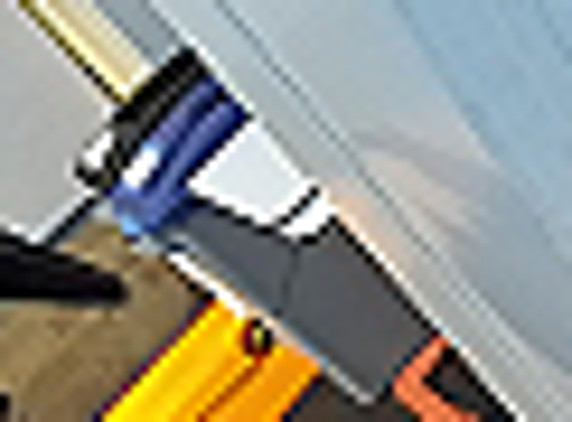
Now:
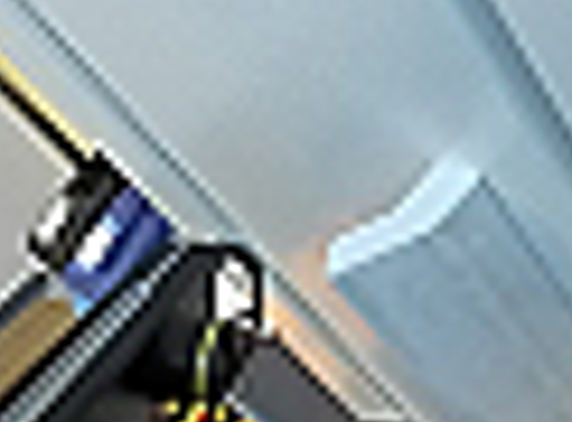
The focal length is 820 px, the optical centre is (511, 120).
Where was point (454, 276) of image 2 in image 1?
out of view
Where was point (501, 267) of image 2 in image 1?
out of view
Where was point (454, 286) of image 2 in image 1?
out of view
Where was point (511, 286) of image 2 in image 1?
out of view
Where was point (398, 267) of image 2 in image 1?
out of view
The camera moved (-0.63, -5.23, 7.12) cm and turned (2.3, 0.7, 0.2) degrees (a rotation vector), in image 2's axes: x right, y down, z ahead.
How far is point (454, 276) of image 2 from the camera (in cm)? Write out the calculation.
Match in image 1: out of view, so can't triangulate
Depth by eye: about 14.0 cm
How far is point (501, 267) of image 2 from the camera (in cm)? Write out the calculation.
Match in image 1: out of view, so can't triangulate
Depth by eye: about 14.1 cm
